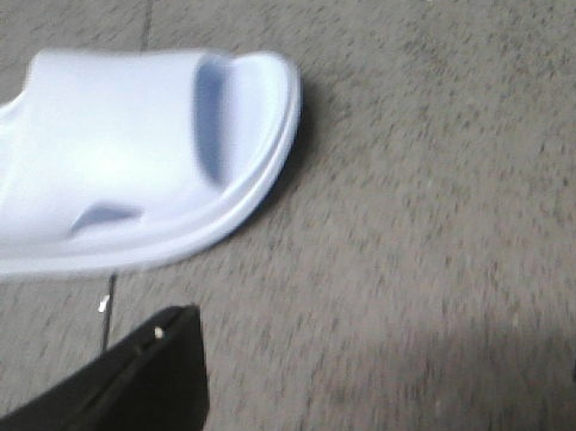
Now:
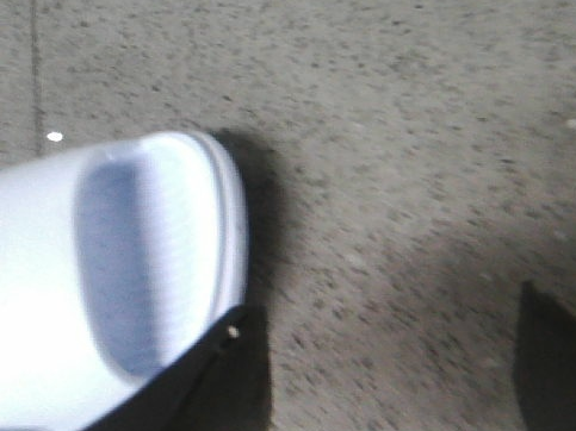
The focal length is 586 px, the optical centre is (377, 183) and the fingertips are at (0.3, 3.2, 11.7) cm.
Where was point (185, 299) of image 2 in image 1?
[242, 162]
